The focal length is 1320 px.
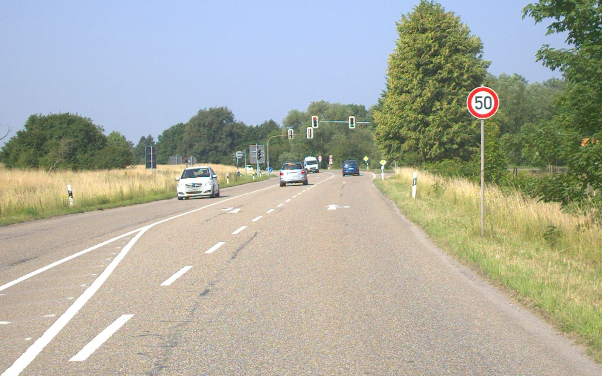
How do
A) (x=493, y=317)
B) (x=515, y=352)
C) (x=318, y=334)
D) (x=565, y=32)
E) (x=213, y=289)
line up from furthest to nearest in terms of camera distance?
(x=565, y=32), (x=213, y=289), (x=493, y=317), (x=318, y=334), (x=515, y=352)

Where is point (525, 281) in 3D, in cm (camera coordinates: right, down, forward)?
(267, 111, 1568)

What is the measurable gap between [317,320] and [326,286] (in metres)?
3.39

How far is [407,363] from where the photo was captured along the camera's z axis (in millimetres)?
10051

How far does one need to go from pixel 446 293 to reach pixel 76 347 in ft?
18.6

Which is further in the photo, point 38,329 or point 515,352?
point 38,329

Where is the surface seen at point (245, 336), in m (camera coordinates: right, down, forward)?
(-0.48, 1.30, 11.56)

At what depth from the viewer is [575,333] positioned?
1153 cm

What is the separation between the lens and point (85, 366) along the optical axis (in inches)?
385

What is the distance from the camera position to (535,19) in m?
25.0

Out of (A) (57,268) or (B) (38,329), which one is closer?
(B) (38,329)

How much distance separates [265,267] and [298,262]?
0.89 meters

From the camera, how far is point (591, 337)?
36.4 feet

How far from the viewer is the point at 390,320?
1264cm

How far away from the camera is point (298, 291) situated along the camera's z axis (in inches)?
612

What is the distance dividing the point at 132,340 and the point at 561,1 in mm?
14673

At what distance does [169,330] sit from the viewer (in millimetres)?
11896

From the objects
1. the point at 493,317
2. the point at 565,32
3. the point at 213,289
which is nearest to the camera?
the point at 493,317

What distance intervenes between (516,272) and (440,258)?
4301 mm

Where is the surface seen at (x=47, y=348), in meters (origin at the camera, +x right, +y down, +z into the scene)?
(-2.08, 1.31, 10.81)

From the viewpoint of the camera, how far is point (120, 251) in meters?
22.9

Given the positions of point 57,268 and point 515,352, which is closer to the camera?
point 515,352

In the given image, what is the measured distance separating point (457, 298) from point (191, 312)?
3218 millimetres
